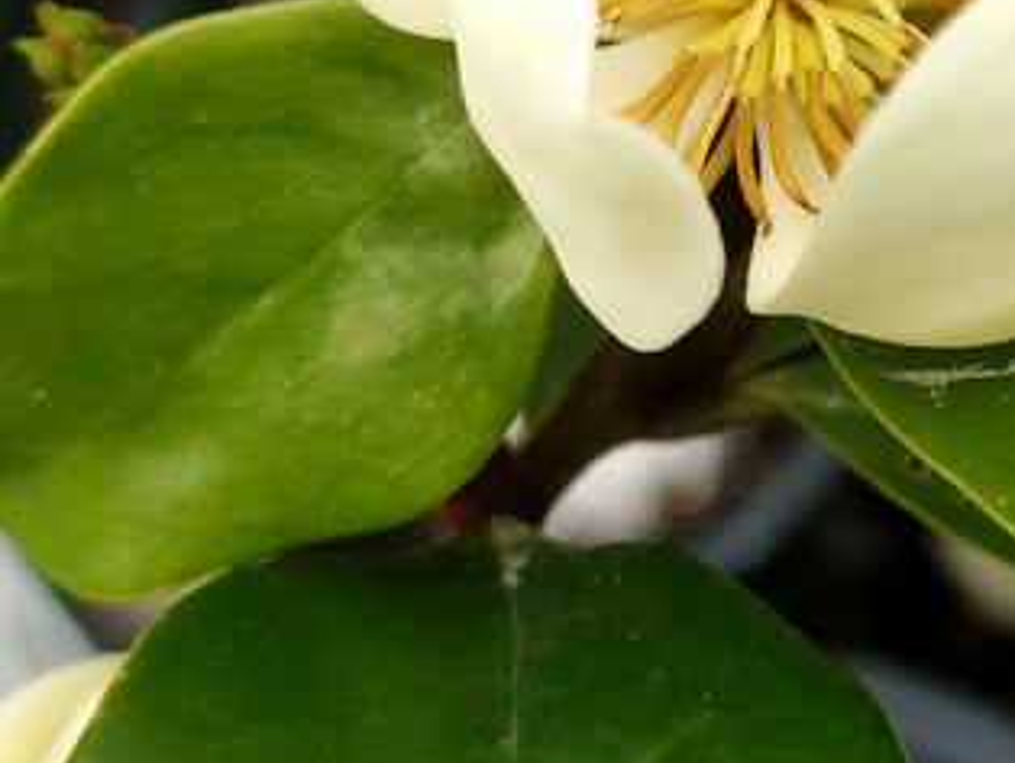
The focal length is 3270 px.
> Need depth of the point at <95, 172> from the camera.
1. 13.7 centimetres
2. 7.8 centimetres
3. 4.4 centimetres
1
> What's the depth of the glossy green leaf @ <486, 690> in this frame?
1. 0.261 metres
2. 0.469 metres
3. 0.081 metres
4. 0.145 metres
4
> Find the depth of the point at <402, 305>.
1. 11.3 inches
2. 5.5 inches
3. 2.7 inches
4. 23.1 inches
2
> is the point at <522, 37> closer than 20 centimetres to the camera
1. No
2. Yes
2
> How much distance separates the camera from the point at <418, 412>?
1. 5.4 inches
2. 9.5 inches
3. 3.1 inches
1
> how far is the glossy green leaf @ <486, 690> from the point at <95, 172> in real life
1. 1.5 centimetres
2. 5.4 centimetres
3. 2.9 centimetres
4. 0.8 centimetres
3
